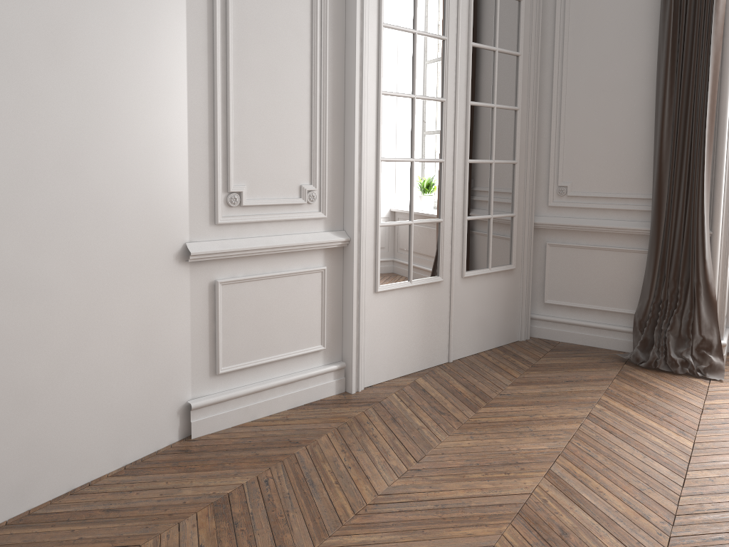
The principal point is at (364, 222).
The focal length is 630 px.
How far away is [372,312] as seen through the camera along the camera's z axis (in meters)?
3.23

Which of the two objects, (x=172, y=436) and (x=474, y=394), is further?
(x=474, y=394)

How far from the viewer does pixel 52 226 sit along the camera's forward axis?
6.81 feet

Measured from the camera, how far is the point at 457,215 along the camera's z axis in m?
3.63

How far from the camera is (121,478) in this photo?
7.47ft

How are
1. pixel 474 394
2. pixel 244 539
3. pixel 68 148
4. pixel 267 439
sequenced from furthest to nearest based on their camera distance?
pixel 474 394
pixel 267 439
pixel 68 148
pixel 244 539

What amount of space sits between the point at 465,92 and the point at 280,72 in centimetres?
123

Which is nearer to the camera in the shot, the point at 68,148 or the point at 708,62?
the point at 68,148

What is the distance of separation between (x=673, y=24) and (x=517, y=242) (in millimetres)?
1558

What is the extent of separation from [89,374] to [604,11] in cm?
349

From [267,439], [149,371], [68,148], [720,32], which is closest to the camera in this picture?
[68,148]

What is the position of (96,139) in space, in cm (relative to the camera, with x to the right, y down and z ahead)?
(-93, -29, 219)

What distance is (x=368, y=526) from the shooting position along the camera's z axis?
6.55 ft

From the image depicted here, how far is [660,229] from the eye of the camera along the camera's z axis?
368cm

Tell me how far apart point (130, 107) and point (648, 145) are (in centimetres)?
298

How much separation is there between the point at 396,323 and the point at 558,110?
1.81 meters

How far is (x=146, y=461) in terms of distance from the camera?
2410mm

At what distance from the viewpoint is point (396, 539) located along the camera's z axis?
6.33ft

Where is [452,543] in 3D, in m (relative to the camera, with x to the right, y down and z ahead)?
(0.27, 0.98, 1.92)

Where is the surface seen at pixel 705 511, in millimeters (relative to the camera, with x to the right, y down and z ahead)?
(1144, 969, 2109)

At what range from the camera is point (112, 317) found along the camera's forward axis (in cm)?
229

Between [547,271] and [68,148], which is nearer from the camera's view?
[68,148]

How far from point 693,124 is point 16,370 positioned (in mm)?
3551
